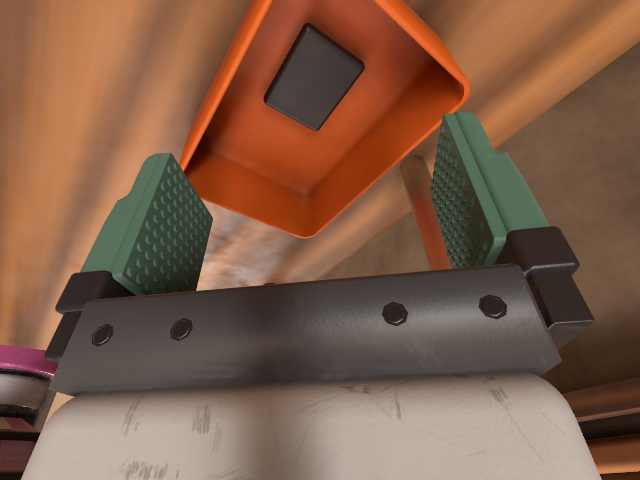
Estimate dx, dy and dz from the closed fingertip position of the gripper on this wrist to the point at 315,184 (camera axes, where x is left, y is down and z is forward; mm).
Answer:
(0, -18, 128)

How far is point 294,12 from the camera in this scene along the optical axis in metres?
0.166

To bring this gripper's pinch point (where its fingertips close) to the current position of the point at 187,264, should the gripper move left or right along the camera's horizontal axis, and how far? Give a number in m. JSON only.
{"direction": "left", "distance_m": 0.045}

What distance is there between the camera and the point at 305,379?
60mm

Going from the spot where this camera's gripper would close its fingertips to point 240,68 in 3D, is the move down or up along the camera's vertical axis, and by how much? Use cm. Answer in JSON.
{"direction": "up", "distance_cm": 7.1}

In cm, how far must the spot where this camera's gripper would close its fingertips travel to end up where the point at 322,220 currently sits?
10.4

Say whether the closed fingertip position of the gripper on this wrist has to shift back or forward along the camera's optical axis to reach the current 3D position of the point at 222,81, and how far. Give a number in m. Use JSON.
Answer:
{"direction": "forward", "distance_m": 0.018}

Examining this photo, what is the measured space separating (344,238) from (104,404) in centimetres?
27.2

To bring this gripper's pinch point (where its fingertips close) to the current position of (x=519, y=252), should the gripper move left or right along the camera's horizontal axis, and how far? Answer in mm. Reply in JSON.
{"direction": "right", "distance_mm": 48}

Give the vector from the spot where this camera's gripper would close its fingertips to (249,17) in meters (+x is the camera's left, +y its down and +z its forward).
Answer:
(0.027, -0.070, 0.014)

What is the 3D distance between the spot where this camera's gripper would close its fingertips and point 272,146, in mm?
112

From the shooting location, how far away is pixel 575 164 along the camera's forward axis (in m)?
0.802

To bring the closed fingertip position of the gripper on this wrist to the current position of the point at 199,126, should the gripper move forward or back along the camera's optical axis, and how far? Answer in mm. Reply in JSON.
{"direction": "forward", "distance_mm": 37}

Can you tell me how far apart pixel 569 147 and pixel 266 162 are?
90.3 centimetres

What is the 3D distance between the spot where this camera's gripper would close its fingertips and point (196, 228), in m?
0.050

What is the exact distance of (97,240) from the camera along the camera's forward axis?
97mm

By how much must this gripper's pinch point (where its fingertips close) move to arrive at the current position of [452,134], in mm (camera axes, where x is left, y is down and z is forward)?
(-45, -7, -27)

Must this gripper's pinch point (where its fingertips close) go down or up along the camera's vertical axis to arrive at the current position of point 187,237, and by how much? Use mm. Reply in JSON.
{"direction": "down", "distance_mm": 25}

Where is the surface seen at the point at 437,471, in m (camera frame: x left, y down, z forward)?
(-0.017, 0.033, 0.047)
